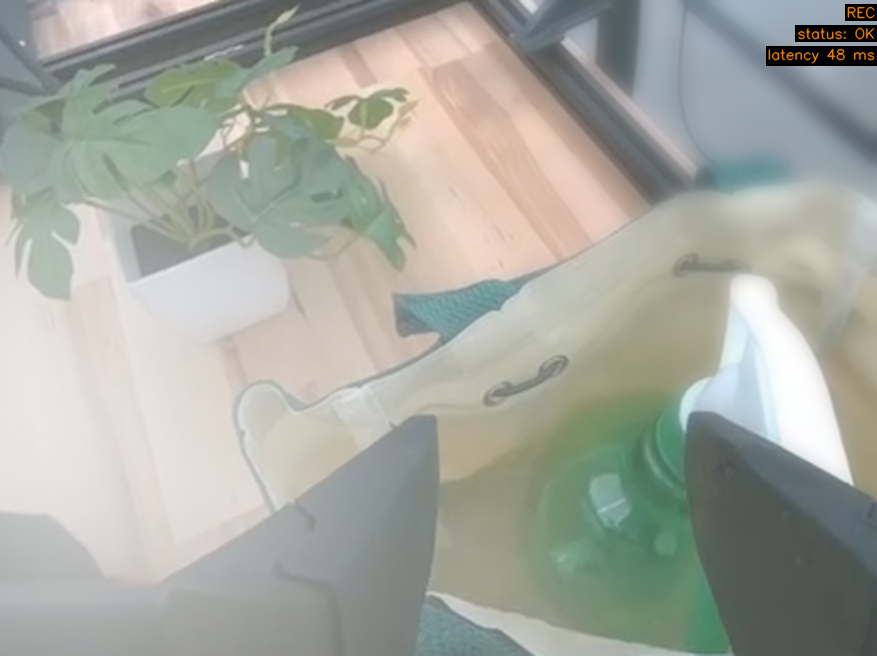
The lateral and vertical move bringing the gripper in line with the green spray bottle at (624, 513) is 0.031 meters right and 0.084 meters down.
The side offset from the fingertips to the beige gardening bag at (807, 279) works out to 0.090 meters right.
